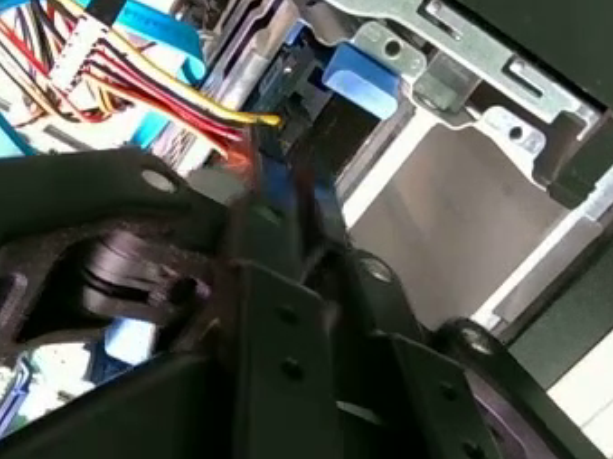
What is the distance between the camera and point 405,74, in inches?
6.2 in.
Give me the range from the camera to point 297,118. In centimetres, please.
15.9 cm.
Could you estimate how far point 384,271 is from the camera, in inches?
5.2 in.
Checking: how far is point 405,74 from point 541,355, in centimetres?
7.6 cm.
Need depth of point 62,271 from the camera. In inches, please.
4.1 in.
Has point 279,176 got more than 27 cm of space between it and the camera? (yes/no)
No.
